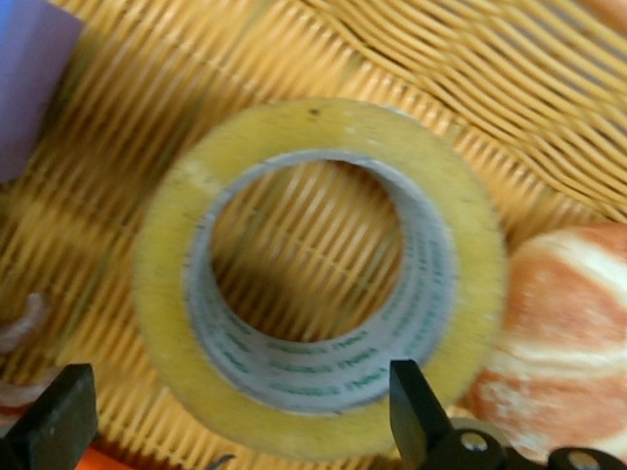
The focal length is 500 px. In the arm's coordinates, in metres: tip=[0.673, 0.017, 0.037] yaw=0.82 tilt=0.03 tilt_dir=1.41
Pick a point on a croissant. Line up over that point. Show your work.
Croissant: at (564, 382)
Going straight down, the gripper lands at: (243, 369)
Error right in the picture ≈ 0.103 m
Error up in the picture ≈ -0.004 m
Picture right, in the arm's axes = (cos(yaw), sin(yaw)) = (cos(0.82), sin(0.82)) = (0.682, 0.731)
Picture up, in the arm's axes = (-sin(yaw), cos(yaw)) = (-0.731, 0.682)
Move = error right × picture right + error up × picture up = 0.103 × (0.682, 0.731) + (-0.004) × (-0.731, 0.682) = (0.073, 0.073) m
Goal = tip + move = (0.673, 0.017) + (0.073, 0.073) = (0.746, 0.090) m
Distance to move = √(0.073² + 0.073²) = 0.103 m
Already lined up (within 0.02 m)? 0.103 ≥ 0.02, so no
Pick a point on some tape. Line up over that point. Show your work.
Tape: at (309, 401)
Going straight down, the gripper lands at: (243, 369)
Error right in the picture ≈ 0.021 m
Error up in the picture ≈ -0.009 m
Picture right, in the arm's axes = (cos(yaw), sin(yaw)) = (cos(0.82), sin(0.82)) = (0.682, 0.731)
Picture up, in the arm's axes = (-sin(yaw), cos(yaw)) = (-0.731, 0.682)
Move = error right × picture right + error up × picture up = 0.021 × (0.682, 0.731) + (-0.009) × (-0.731, 0.682) = (0.021, 0.009) m
Goal = tip + move = (0.673, 0.017) + (0.021, 0.009) = (0.694, 0.026) m
Distance to move = √(0.021² + 0.009²) = 0.023 m
Already lined up (within 0.02 m)? 0.023 ≥ 0.02, so no
